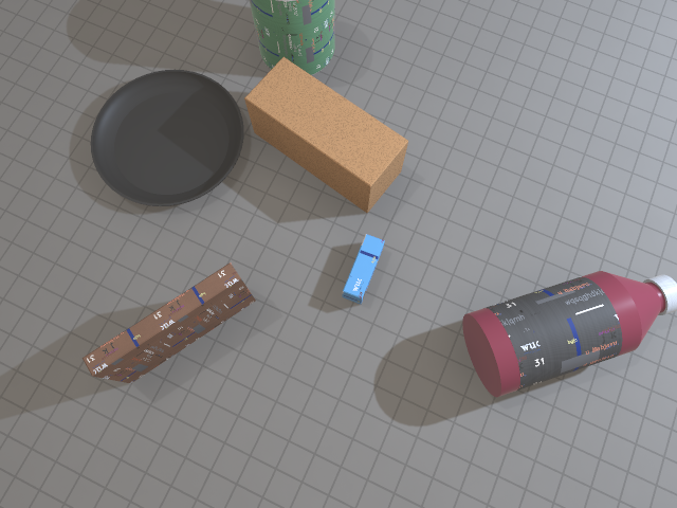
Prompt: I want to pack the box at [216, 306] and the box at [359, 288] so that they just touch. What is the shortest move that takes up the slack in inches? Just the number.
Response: 2.9

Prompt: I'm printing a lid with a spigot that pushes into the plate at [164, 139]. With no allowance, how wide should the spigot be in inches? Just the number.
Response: 5.3

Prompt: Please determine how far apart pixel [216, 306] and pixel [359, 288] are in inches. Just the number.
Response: 4.5

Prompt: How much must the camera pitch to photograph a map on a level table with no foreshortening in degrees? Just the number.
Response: 17

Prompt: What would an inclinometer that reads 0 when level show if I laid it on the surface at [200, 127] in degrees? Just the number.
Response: 0

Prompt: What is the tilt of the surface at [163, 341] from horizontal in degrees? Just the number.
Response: 90

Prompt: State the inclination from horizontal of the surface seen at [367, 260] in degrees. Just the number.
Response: 0

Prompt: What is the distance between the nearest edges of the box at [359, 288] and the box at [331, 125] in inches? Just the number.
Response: 1.1

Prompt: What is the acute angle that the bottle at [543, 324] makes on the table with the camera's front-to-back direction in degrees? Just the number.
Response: 73

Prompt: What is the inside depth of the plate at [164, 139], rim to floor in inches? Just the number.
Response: 0.5

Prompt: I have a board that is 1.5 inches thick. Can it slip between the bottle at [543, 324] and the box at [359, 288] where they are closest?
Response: yes

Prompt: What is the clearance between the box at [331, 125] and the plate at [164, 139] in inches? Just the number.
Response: 0.3

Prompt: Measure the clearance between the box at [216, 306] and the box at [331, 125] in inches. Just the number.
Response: 4.6

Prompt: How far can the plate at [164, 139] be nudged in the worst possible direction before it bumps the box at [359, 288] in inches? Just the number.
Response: 5.3

